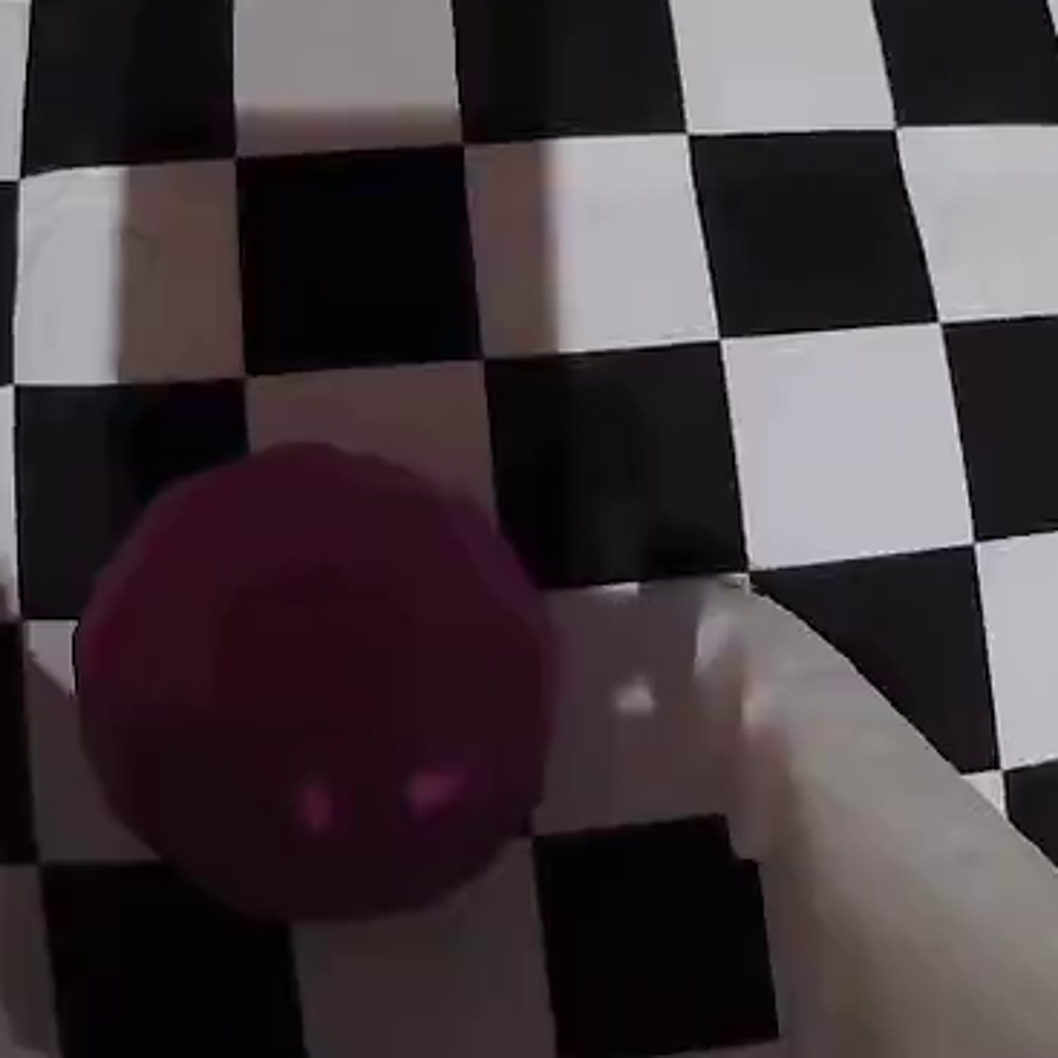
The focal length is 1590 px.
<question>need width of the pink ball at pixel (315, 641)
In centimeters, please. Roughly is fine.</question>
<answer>My estimate is 3 centimeters.</answer>
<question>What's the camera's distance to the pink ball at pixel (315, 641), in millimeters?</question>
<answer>About 99 millimeters.</answer>
